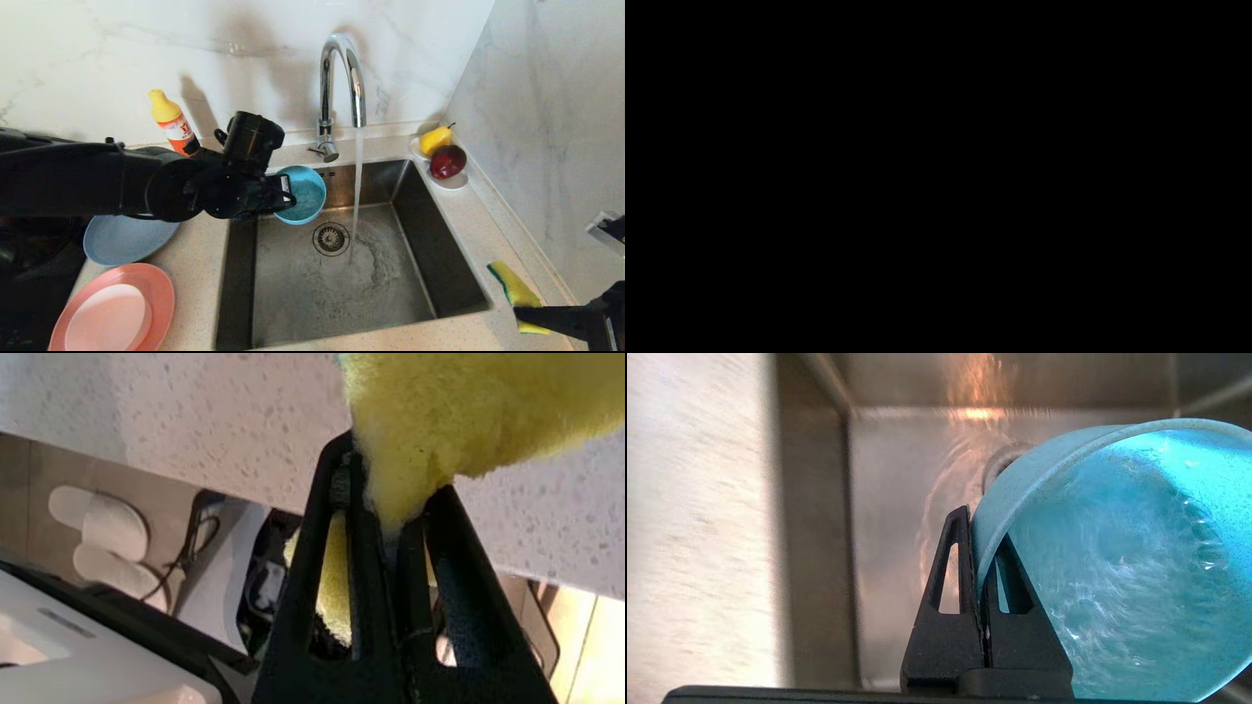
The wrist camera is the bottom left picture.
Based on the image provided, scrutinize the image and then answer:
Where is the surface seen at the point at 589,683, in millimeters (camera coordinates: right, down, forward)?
(472, 263, 1189)

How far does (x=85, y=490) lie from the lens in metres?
1.51

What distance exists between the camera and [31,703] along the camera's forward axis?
30.0cm

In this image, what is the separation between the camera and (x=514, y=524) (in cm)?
28.1

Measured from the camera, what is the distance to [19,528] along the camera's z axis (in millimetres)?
1629

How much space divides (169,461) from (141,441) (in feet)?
0.06

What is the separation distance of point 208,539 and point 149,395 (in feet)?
2.68

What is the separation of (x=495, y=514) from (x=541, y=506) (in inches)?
0.73

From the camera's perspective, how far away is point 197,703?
393 mm

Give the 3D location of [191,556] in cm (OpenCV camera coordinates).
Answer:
(-20.3, 4.4, 115.4)

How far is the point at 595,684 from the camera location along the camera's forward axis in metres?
1.19

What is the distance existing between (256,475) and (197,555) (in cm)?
84.3

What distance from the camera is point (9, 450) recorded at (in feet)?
5.21

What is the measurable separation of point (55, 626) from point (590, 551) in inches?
11.52

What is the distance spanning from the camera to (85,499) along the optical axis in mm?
1509

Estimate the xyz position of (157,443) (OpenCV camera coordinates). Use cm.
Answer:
(-7.8, -4.3, 34.3)

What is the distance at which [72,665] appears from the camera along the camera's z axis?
35.8 cm

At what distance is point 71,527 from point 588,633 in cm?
109.7
